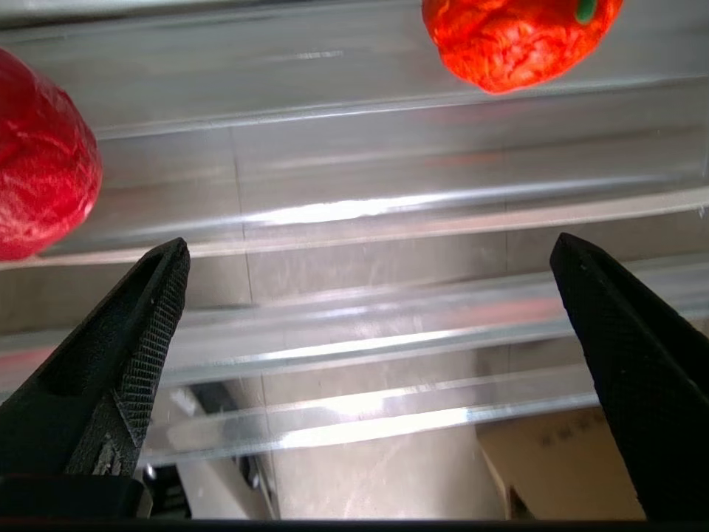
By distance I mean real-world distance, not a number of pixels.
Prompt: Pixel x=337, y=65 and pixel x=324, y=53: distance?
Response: about 0.4 inches

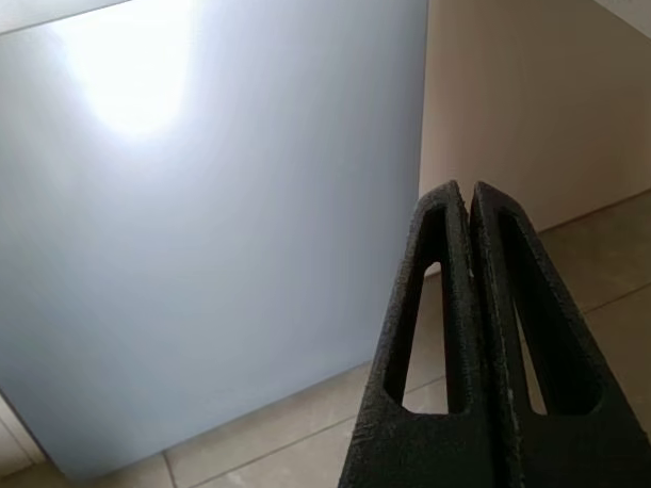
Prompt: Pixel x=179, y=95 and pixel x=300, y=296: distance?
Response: about 15.3 inches

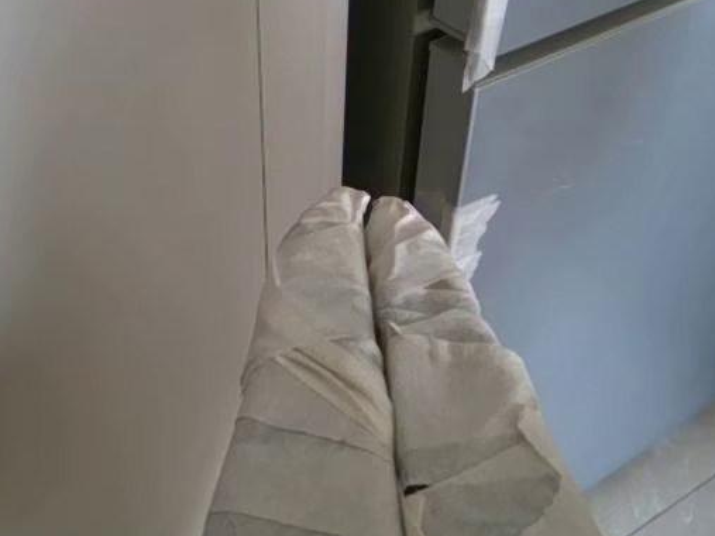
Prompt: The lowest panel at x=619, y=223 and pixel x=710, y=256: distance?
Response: about 8.7 inches

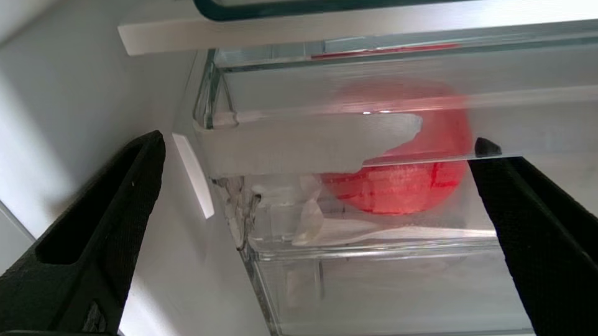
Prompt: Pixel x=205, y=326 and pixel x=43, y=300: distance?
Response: about 3.8 inches

